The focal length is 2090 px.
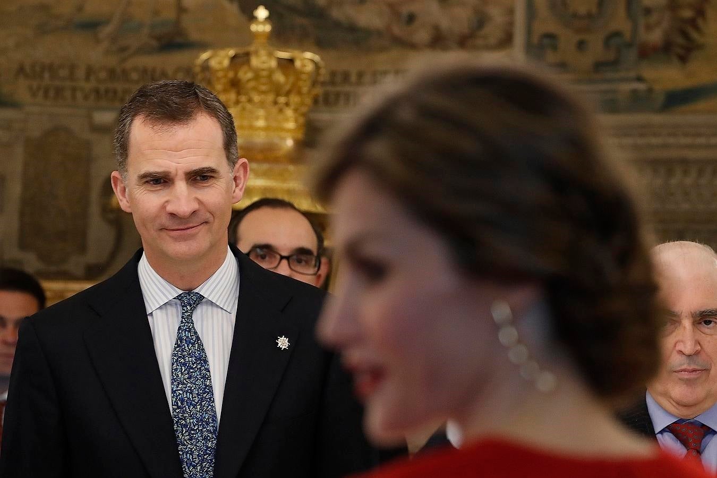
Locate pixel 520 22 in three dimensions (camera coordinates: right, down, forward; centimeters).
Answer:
(149, -198, 1919)

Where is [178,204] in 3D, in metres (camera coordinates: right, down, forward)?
(-0.50, -0.10, 5.76)

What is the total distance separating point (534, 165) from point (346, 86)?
17.5m

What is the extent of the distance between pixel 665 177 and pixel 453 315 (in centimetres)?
1681

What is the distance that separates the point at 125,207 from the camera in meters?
6.19

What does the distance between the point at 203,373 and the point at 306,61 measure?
10.3 m

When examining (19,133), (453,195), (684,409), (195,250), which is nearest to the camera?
(453,195)

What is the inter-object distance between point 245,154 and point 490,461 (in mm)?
12421

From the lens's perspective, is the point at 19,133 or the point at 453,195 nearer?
the point at 453,195

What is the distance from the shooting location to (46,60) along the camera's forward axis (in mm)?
19474

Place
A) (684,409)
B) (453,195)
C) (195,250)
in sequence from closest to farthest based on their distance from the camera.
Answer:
(453,195) → (195,250) → (684,409)

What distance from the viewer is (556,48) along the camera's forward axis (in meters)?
18.8

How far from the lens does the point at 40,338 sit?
18.0 ft

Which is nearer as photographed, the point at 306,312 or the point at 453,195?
the point at 453,195

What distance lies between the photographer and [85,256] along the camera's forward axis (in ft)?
61.3

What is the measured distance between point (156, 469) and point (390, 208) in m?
3.22

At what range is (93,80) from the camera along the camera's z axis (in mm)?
19402

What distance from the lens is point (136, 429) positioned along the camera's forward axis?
5.28 m

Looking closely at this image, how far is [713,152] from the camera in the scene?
1848cm

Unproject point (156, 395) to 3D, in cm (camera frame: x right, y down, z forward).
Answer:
(-52, 40, 539)

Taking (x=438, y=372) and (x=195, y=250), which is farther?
(x=195, y=250)

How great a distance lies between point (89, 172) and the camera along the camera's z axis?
747 inches

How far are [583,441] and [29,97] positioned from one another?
17.5m
